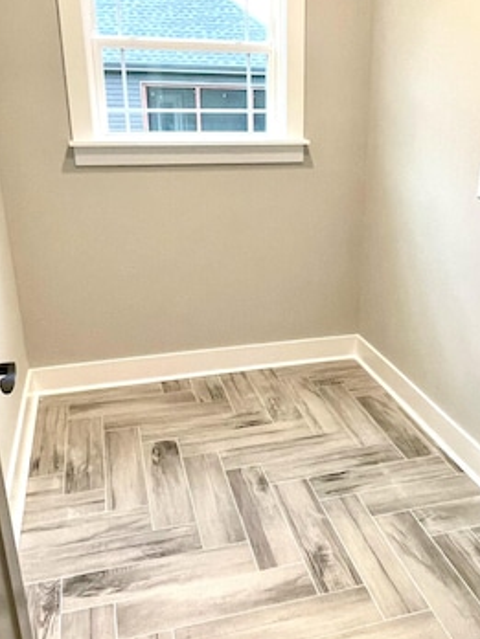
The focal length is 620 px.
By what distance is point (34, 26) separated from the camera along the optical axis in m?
2.69

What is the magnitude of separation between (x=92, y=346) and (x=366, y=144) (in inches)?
67.1

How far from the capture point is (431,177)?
99.4 inches

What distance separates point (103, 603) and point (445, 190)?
1.91 m

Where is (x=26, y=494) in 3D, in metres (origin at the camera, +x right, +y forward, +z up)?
(-0.76, 2.39, -0.65)

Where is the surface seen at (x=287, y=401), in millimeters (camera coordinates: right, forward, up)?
(254, 3001, -403)

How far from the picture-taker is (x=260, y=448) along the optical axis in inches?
103

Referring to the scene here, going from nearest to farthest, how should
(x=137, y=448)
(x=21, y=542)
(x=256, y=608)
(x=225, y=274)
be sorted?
1. (x=256, y=608)
2. (x=21, y=542)
3. (x=137, y=448)
4. (x=225, y=274)

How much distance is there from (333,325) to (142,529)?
5.43 ft

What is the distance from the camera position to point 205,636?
175 centimetres

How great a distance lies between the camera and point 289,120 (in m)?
2.99

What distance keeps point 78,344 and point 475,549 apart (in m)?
2.06

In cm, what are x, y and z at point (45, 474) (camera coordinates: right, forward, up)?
(-73, 251, -61)

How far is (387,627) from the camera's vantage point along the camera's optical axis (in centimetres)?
171

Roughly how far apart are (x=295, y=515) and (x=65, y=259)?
162 cm

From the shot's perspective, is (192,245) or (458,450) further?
(192,245)

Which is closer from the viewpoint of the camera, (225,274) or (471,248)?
(471,248)

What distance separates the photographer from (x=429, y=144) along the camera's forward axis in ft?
8.24

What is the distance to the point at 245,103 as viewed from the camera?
3.02 m

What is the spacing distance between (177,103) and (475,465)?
2.09 meters

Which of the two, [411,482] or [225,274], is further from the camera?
[225,274]

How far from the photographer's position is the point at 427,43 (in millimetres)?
2458

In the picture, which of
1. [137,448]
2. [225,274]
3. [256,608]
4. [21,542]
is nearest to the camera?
[256,608]
